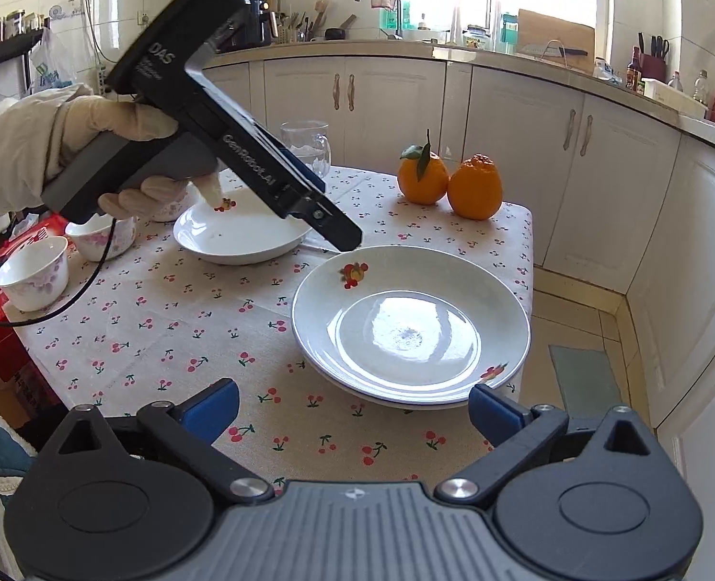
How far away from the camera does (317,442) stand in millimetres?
208

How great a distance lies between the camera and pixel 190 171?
7.59 inches

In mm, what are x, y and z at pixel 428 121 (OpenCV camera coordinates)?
(244, -584, 1115)

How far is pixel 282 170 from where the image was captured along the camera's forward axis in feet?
0.558

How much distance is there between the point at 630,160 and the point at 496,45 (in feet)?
2.457

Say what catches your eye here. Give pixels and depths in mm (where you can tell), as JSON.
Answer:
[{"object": "stacked plates", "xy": [410, 323], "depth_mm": 294}, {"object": "glass mug", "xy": [310, 148]}, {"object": "single plate", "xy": [240, 234], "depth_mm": 421}, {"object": "cherry-print counter", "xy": [176, 337], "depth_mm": 276}]

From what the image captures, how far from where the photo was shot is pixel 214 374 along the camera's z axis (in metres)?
0.249

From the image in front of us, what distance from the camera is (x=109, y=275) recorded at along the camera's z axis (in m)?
0.346

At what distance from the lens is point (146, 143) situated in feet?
0.557

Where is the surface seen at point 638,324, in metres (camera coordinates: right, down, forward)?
(0.944, 0.106, 0.924)

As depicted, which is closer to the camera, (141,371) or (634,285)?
(141,371)

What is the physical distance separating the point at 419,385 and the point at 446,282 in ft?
0.376

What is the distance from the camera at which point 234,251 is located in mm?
385

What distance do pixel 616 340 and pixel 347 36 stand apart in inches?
70.47

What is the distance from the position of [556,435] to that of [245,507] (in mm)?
73

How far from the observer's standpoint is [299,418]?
0.223 meters

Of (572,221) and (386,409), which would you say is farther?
(572,221)

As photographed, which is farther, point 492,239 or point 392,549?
point 492,239
